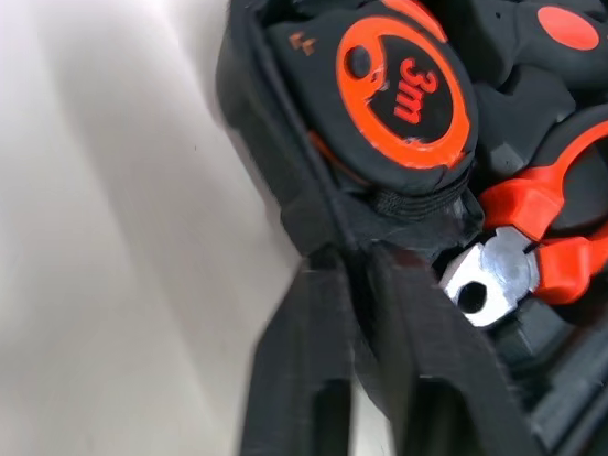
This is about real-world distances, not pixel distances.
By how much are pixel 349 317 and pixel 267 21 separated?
0.077 m

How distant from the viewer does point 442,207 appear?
0.389 ft

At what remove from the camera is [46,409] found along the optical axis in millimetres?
98

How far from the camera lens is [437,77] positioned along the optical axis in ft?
0.394

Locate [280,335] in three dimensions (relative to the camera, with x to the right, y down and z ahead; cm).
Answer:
(-0.4, 1.7, 6.8)

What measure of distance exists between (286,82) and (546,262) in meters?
0.089

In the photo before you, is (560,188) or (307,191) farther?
(560,188)

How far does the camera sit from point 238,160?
12.6cm

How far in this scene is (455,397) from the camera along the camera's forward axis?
6.0 centimetres

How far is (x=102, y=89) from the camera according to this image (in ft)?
0.386

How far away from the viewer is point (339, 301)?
0.242ft

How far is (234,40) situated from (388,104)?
40mm

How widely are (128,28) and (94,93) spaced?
23 millimetres

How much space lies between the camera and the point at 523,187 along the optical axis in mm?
129

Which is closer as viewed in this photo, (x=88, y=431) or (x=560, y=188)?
(x=88, y=431)

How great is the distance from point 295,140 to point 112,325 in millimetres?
62

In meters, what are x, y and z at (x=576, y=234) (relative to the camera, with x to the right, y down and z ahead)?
(0.091, 0.002, 0.141)

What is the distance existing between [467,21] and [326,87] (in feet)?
0.230

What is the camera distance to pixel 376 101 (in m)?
0.110

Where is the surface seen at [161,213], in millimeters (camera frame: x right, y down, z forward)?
(-37, -4, 115)

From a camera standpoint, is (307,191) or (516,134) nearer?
(307,191)
